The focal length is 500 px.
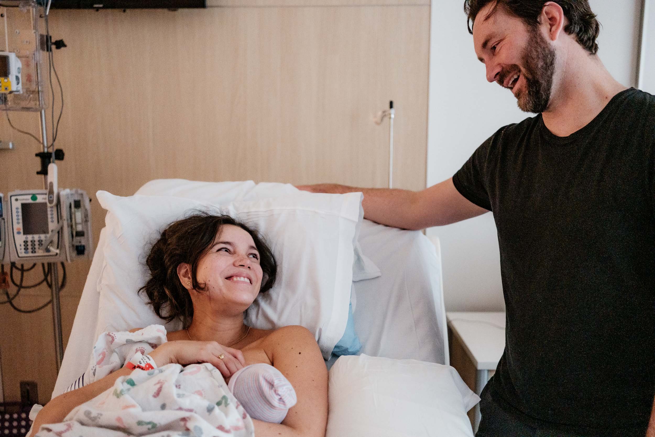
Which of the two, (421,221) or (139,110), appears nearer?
(421,221)

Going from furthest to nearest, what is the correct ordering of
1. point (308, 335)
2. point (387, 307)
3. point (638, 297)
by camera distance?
point (387, 307)
point (308, 335)
point (638, 297)

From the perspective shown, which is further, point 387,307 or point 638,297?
point 387,307

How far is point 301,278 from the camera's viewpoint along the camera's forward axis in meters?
1.46

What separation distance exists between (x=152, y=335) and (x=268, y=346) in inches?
11.5

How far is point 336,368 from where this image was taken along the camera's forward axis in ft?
4.16

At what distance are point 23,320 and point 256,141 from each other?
1.49 meters

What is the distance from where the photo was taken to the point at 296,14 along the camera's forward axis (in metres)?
2.32

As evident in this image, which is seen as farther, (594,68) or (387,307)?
(387,307)

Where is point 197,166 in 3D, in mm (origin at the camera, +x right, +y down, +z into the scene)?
(-636, -255, 2465)

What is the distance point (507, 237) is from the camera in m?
1.22

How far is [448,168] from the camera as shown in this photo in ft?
7.84

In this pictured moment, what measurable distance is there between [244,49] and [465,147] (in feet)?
3.74

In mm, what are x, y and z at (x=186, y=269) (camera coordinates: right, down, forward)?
(-398, 144, 1415)

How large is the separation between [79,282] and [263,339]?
1.59 metres

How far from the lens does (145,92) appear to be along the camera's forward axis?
7.93ft

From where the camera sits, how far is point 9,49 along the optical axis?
2141 millimetres

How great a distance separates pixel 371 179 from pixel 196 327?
1246mm

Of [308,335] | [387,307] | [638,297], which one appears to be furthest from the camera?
[387,307]

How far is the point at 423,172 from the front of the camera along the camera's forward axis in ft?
7.86

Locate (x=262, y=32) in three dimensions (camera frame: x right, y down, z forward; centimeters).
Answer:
(-30, -87, 235)

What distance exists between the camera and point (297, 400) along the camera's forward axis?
114cm

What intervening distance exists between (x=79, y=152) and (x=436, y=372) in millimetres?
2048
